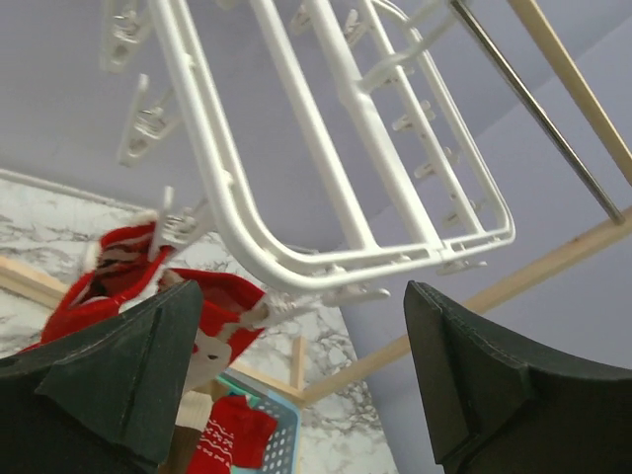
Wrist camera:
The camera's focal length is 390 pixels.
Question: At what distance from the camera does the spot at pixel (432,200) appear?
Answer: 887 millimetres

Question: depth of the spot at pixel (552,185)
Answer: 706 millimetres

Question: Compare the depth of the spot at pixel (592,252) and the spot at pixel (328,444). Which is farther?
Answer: the spot at pixel (328,444)

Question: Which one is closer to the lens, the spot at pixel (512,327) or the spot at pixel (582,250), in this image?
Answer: the spot at pixel (582,250)

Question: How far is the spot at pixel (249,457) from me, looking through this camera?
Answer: 555 millimetres

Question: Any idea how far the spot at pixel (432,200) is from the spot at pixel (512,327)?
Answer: 321 millimetres

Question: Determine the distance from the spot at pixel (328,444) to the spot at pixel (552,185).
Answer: 625 millimetres

